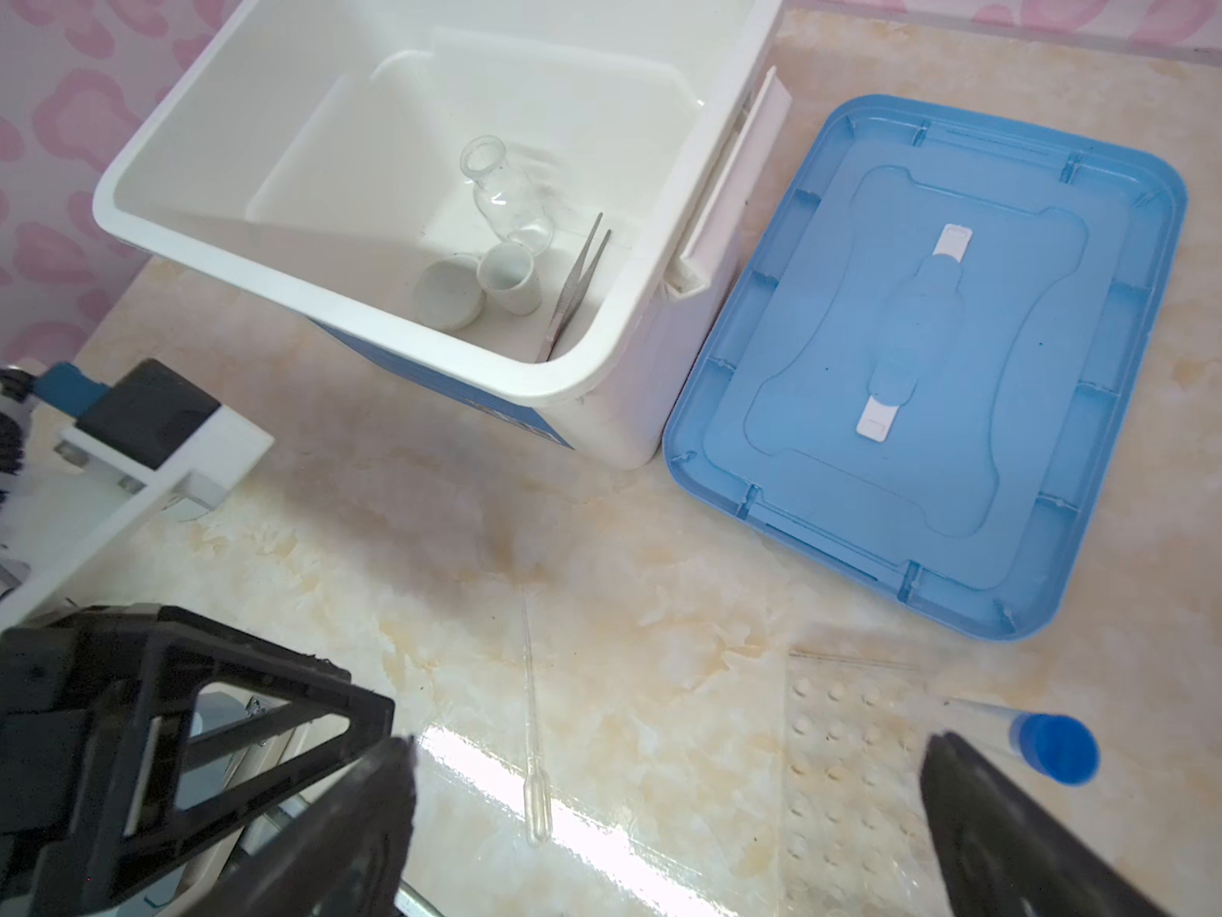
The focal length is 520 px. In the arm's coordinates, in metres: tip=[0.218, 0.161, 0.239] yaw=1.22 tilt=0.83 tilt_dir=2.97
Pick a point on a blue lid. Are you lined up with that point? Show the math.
Blue lid: pixel (925, 362)
Spot straight below the gripper: (736, 699)
Offset right in the image ≈ 0.135 m
Offset up in the image ≈ 0.193 m
Image right, in the arm's axes = (cos(yaw), sin(yaw)) = (cos(1.22), sin(1.22)) = (0.344, 0.939)
Image up, in the arm's axes = (-sin(yaw), cos(yaw)) = (-0.939, 0.344)
Move = offset right × image right + offset up × image up = 0.135 × (0.344, 0.939) + 0.193 × (-0.939, 0.344) = (-0.135, 0.193) m
Goal = tip + move = (0.218, 0.161) + (-0.135, 0.193) = (0.083, 0.354) m
Length of the move = √((-0.135)² + 0.193²) = 0.236 m
Lined up (within 0.02 m)? 0.236 ≥ 0.02, so no
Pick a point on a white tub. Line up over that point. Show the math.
White tub: pixel (168, 234)
Spot straight below the gripper: (736, 699)
Offset right in the image ≈ -0.261 m
Offset up in the image ≈ 0.207 m
Image right, in the arm's axes = (cos(yaw), sin(yaw)) = (cos(1.22), sin(1.22)) = (0.344, 0.939)
Image up, in the arm's axes = (-sin(yaw), cos(yaw)) = (-0.939, 0.344)
Move = offset right × image right + offset up × image up = -0.261 × (0.344, 0.939) + 0.207 × (-0.939, 0.344) = (-0.284, -0.174) m
Goal = tip + move = (0.218, 0.161) + (-0.284, -0.174) = (-0.066, -0.013) m
Length of the move = √((-0.284)² + (-0.174)²) = 0.333 m
Lined up before moving (within 0.02 m)? 0.333 ≥ 0.02, so no
